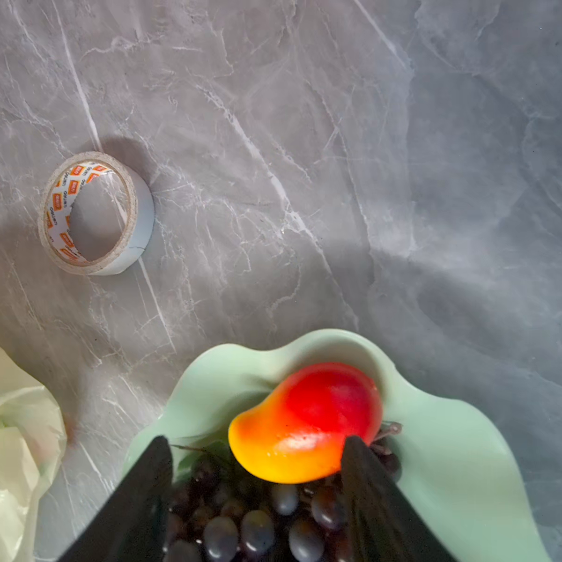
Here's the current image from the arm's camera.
Only counting the approach direction, the pale green wavy-rimmed dish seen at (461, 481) is forward of the fingertip plane by 37 mm.
Measured at the fingertips, my distance to the tape roll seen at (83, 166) is 258 mm.
The left/right displacement of the pale green wavy-rimmed dish relative to the tool tip is 104 mm to the right.
In the eye-in-hand camera, the up/down gap between the gripper's aim and the pale green wavy-rimmed dish is 75 mm down.
